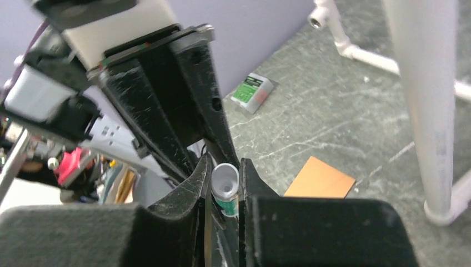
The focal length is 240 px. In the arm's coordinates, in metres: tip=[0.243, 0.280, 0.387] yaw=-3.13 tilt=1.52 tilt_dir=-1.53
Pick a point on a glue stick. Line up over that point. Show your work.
Glue stick: pixel (224, 176)
Where the gripper would land: (366, 255)
Offset right in the picture ≈ -0.001 m
Offset up in the picture ≈ -0.010 m, after correcting for the viewing angle (in raw pixels, the point is above the landing spot)
Picture right, in the arm's axes = (cos(yaw), sin(yaw)) = (cos(-3.13), sin(-3.13)) = (-1.000, -0.012)
Picture up, in the arm's axes = (-sin(yaw), cos(yaw)) = (0.012, -1.000)
Move = offset right · picture right + offset up · picture up = -0.001 · (-1.000, -0.012) + (-0.010) · (0.012, -1.000) = (0.001, 0.010) m
Target = tip + move = (0.243, 0.280) + (0.001, 0.010) = (0.244, 0.290) m
Distance to move = √(0.001² + 0.010²) = 0.010 m
Lined up to begin with (within 0.02 m)? 0.010 < 0.02, so yes
